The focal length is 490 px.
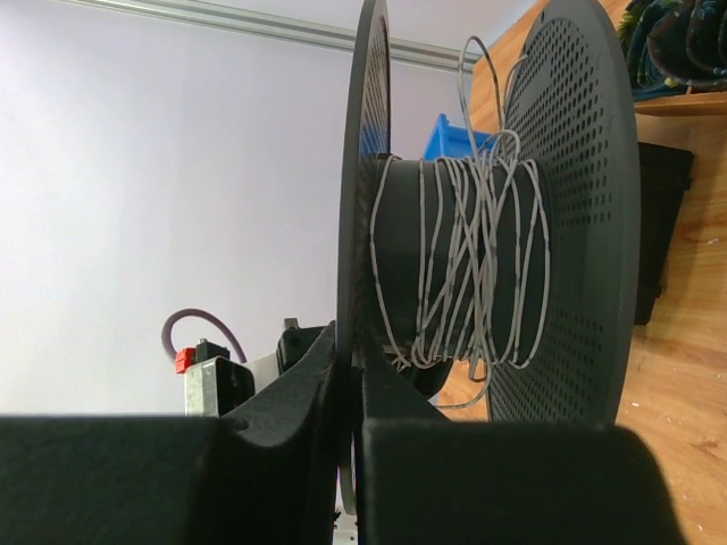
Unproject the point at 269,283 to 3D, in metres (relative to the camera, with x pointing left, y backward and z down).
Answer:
(0.178, -0.937, 0.020)

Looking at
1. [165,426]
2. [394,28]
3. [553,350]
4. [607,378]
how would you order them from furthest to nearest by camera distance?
[394,28] → [553,350] → [607,378] → [165,426]

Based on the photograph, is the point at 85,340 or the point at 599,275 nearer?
the point at 599,275

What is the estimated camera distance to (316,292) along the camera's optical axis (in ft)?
3.11

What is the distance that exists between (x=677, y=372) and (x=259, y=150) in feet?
2.50

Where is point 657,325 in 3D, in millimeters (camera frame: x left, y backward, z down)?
(-246, -402, 44)

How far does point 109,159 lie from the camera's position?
0.89 metres

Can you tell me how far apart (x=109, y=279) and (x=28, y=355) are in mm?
199

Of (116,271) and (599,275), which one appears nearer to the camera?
(599,275)

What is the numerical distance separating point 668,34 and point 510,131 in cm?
21.6

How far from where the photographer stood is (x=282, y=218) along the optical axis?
931 mm

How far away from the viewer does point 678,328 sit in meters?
0.38

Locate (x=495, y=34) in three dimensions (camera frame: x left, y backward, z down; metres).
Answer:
(-0.224, -0.816, -0.403)

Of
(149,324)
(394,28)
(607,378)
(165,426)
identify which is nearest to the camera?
(165,426)

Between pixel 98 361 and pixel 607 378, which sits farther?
pixel 98 361

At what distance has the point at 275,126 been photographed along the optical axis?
91.7cm

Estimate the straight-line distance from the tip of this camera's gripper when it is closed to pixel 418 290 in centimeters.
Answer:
2.7

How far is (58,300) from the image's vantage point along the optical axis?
89.1cm

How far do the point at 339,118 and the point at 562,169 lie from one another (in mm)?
829

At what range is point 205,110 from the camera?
35.40 inches

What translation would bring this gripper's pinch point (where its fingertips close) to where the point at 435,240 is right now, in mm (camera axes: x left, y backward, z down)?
(-26, -6, -29)

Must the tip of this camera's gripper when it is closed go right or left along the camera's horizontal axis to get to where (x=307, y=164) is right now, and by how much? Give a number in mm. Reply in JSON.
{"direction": "left", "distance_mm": 103}

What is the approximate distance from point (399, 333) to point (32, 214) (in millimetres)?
943

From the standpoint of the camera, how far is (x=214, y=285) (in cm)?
92.4

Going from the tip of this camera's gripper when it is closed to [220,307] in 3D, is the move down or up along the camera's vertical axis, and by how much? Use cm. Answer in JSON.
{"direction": "down", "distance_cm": 4.7}

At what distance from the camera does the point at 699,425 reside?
13.85 inches
